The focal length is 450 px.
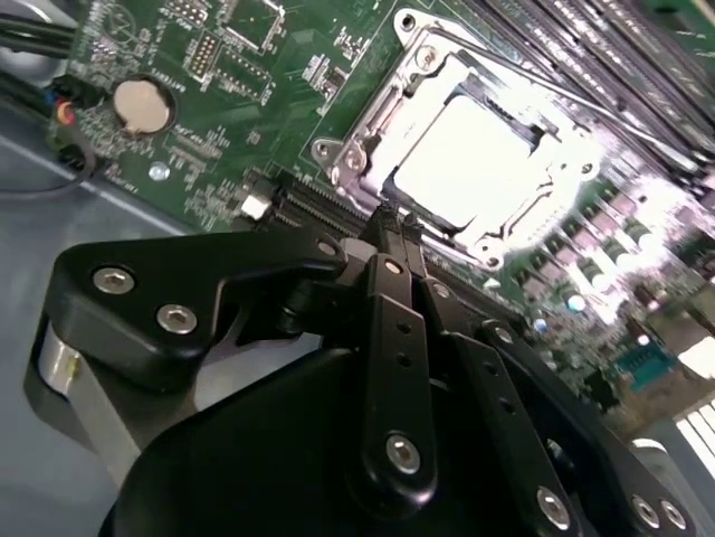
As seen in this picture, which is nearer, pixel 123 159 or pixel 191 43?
pixel 191 43

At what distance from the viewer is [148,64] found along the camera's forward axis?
0.163 meters

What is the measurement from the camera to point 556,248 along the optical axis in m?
0.199

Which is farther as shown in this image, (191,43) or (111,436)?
(191,43)

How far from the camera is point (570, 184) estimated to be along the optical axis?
0.608 ft

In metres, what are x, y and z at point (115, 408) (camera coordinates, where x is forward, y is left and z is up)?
(0.065, 0.036, -0.021)

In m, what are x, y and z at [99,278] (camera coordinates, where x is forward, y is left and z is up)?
(0.072, 0.042, -0.002)

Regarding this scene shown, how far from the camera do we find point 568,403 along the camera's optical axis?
0.326 feet

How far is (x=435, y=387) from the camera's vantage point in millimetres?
91

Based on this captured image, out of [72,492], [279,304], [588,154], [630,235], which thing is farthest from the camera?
[72,492]

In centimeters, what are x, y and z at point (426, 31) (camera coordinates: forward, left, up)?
(15.2, -2.4, 8.1)

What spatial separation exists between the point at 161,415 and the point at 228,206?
0.137 meters

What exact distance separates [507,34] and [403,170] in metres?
0.059

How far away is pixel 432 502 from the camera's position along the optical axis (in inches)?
2.57

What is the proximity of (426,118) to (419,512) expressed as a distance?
138 mm

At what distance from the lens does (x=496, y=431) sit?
0.075 m

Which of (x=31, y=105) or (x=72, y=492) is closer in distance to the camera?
(x=31, y=105)

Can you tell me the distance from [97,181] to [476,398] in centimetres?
17.6

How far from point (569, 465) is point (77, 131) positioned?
0.186 m

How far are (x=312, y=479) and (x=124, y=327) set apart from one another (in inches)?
1.40

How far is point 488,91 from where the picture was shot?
0.535 feet

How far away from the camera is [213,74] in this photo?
16.4cm

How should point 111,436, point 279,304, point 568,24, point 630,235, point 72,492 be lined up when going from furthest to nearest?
point 72,492, point 630,235, point 568,24, point 279,304, point 111,436
